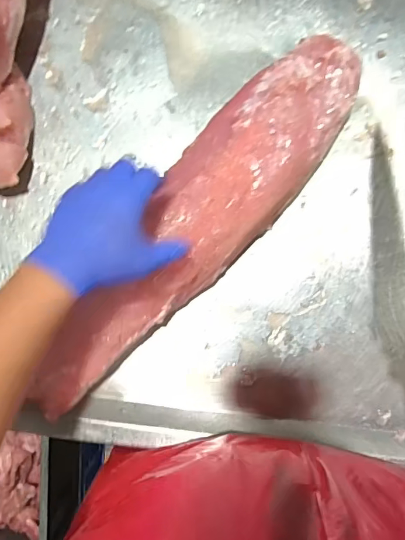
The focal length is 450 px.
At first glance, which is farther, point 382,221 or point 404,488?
point 382,221

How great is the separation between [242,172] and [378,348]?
26.6 centimetres

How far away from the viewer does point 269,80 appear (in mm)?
496

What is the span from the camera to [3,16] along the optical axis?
505 mm

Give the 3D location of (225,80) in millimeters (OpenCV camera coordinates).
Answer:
(27, -226, 562)

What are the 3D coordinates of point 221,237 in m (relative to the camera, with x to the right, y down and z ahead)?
(0.020, -0.033, 0.492)

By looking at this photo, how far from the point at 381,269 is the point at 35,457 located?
2.674 ft

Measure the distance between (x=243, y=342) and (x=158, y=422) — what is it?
5.61 inches

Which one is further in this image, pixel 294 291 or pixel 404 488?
pixel 294 291

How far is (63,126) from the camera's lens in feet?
1.866

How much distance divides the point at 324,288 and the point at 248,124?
0.209 meters

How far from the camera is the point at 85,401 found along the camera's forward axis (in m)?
0.532

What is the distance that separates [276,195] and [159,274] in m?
0.153

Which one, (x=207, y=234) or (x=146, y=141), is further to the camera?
(x=146, y=141)

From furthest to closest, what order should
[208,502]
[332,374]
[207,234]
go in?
[332,374] → [207,234] → [208,502]

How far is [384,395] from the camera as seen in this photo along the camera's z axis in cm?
53.8

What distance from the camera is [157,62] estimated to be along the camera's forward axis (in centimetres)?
56.6

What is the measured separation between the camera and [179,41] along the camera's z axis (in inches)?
22.27

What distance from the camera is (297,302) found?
1.782ft

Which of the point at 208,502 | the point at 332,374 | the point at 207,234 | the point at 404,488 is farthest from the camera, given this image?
the point at 332,374

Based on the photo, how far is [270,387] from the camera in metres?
0.542

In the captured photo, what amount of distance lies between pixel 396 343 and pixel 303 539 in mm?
324

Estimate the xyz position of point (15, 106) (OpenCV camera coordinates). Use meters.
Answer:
(-0.219, -0.189, 0.532)
